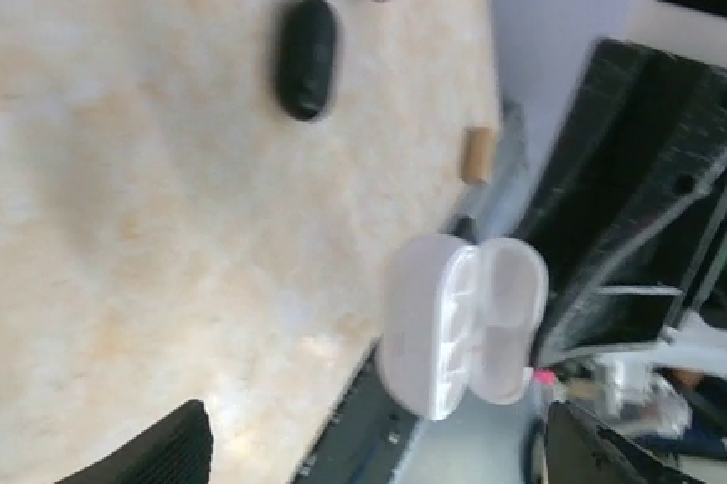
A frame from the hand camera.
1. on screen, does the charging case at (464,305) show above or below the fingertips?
Above.
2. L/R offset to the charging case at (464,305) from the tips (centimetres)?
Right: 2.6 cm.
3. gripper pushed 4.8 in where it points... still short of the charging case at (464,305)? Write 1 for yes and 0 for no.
0
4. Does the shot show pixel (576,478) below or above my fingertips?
Below.
